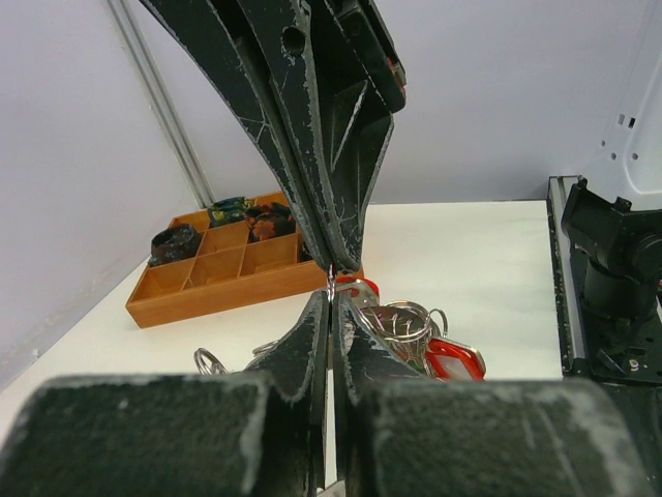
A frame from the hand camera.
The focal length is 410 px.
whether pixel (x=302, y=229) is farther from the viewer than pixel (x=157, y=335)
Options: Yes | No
No
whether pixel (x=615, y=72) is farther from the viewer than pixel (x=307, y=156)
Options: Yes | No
Yes
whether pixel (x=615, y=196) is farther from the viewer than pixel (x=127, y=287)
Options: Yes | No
No
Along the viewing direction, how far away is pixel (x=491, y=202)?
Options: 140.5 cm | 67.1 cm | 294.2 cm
67.1 cm
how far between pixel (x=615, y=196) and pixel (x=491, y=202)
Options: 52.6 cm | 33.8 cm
33.8 cm
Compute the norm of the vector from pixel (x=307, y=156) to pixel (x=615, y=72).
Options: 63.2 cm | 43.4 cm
63.2 cm
